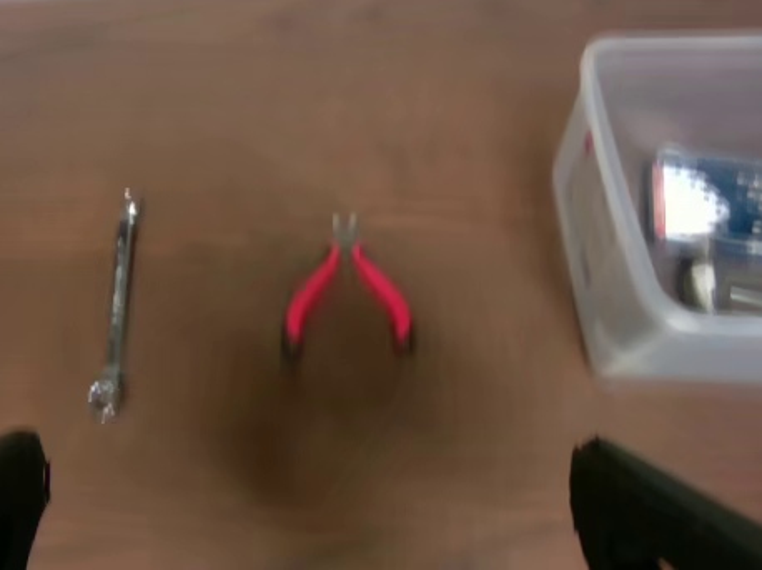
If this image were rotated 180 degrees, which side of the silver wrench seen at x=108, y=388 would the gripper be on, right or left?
left
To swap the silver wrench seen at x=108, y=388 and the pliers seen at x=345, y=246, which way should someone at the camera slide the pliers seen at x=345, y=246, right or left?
left
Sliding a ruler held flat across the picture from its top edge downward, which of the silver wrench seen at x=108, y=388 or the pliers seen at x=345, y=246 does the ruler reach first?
the pliers
